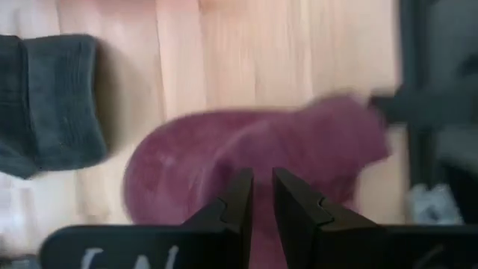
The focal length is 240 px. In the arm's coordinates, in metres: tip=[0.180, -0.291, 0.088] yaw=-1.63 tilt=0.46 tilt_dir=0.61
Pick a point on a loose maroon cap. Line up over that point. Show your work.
Loose maroon cap: pixel (246, 150)
Going straight down, the gripper lands at: (289, 158)
Offset right in the picture ≈ -0.022 m
Offset up in the picture ≈ 0.011 m
Picture right, in the arm's axes = (cos(yaw), sin(yaw)) = (cos(-1.63), sin(-1.63)) = (-0.059, -0.998)
Picture up, in the arm's axes = (-sin(yaw), cos(yaw)) = (0.998, -0.059)
Move = offset right × picture right + offset up × picture up = -0.022 × (-0.059, -0.998) + 0.011 × (0.998, -0.059) = (0.012, 0.021) m
Goal = tip + move = (0.180, -0.291) + (0.012, 0.021) = (0.192, -0.270) m
Length of the move = √(0.012² + 0.021²) = 0.024 m
Lined up to begin with (within 0.02 m)? 0.024 ≥ 0.02, so no
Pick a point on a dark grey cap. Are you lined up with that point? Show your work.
Dark grey cap: pixel (48, 112)
Going straight down, the gripper lands at: (289, 158)
Offset right in the picture ≈ -0.231 m
Offset up in the picture ≈ 0.046 m
Picture right, in the arm's axes = (cos(yaw), sin(yaw)) = (cos(-1.63), sin(-1.63)) = (-0.059, -0.998)
Picture up, in the arm's axes = (-sin(yaw), cos(yaw)) = (0.998, -0.059)
Move = offset right × picture right + offset up × picture up = -0.231 × (-0.059, -0.998) + 0.046 × (0.998, -0.059) = (0.060, 0.228) m
Goal = tip + move = (0.180, -0.291) + (0.060, 0.228) = (0.240, -0.063) m
Length of the move = √(0.060² + 0.228²) = 0.236 m
Lined up (within 0.02 m)? 0.236 ≥ 0.02, so no
